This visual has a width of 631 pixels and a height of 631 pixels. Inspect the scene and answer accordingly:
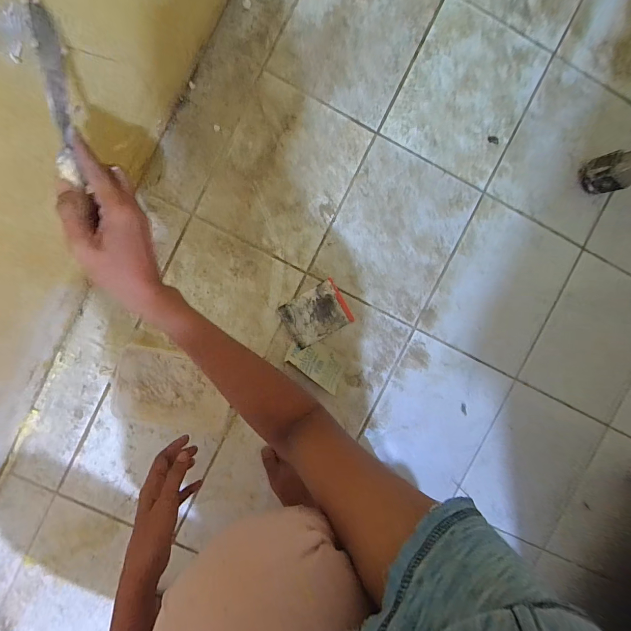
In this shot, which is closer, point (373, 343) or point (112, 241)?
point (112, 241)

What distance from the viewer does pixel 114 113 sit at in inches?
15.23

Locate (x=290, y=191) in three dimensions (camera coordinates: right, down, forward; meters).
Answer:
(-0.039, -0.196, 0.516)

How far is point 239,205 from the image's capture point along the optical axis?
513mm

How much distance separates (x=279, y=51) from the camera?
1.646ft

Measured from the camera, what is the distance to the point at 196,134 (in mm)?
501

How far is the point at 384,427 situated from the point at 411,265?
273 millimetres

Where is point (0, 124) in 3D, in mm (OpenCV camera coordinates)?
(-266, -161, 276)

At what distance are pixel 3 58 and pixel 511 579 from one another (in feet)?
1.642

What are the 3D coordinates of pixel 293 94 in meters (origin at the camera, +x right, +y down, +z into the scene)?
(-0.033, -0.342, 0.507)

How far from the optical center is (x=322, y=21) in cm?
50.6

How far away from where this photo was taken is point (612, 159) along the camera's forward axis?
1.690 feet

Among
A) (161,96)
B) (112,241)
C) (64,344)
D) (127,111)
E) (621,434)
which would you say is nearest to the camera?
(112,241)

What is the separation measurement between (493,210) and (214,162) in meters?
0.455

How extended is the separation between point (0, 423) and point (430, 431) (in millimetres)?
641

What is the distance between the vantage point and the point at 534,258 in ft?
2.038

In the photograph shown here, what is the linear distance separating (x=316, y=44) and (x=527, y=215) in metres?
0.435

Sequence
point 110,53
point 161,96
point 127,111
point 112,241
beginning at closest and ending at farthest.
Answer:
point 112,241 < point 110,53 < point 127,111 < point 161,96

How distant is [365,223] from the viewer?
529 mm

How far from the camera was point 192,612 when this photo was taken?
188mm

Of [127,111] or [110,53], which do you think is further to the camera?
[127,111]

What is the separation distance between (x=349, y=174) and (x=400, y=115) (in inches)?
4.98

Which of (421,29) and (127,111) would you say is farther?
(421,29)
